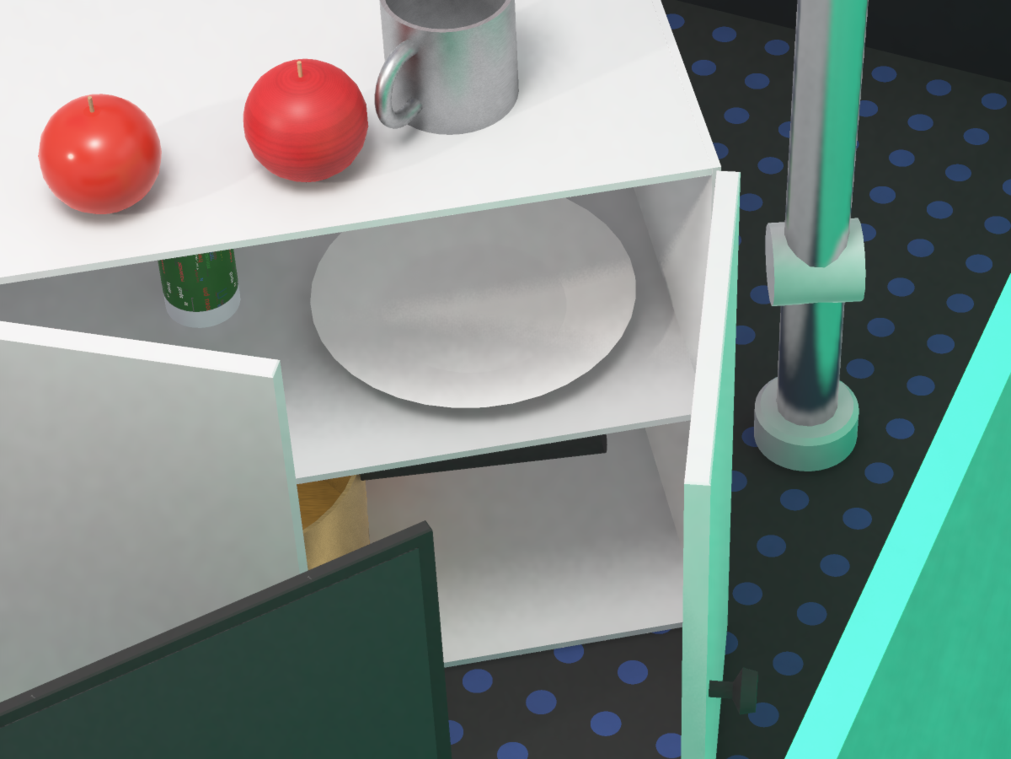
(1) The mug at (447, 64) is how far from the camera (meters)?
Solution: 1.67 m.
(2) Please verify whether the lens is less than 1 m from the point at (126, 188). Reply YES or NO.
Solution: NO.
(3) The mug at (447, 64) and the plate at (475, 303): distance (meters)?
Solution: 0.27 m.
